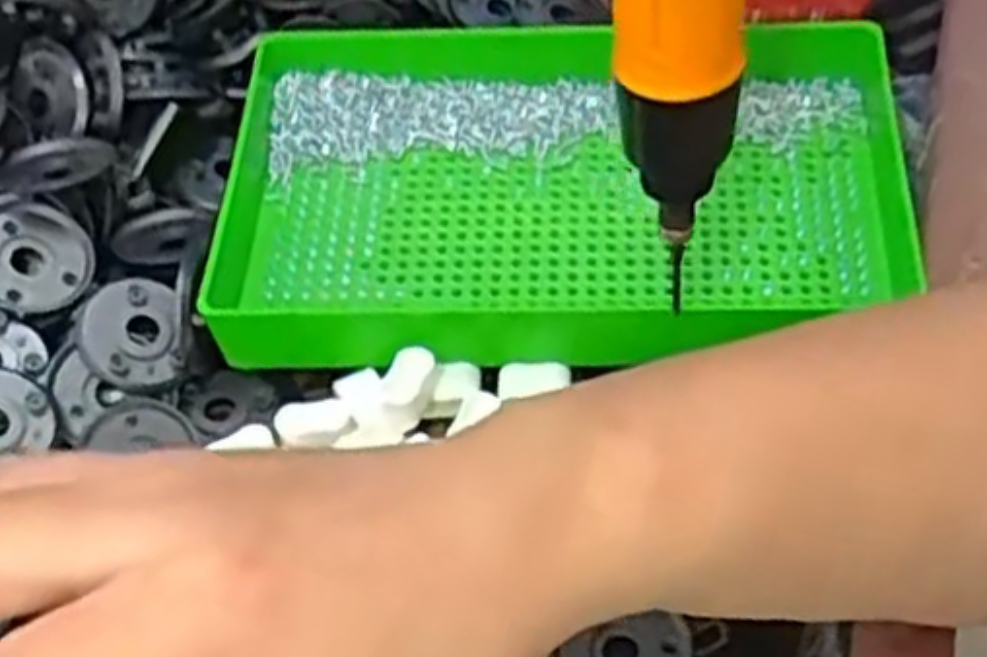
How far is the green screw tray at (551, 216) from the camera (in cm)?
47.4
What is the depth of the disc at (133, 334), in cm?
44.3
